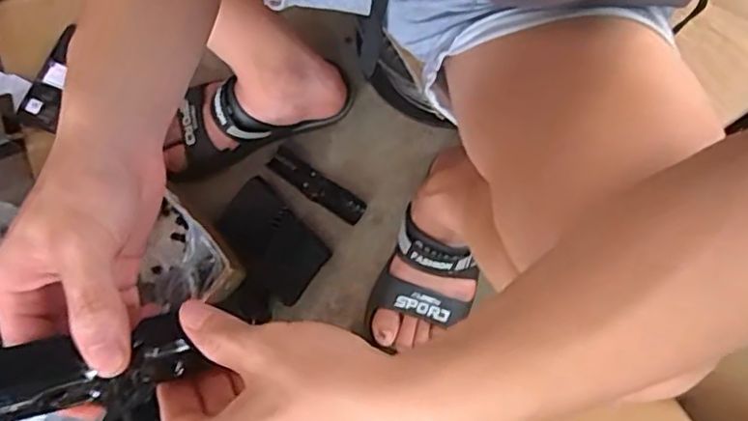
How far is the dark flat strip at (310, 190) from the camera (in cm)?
73.5
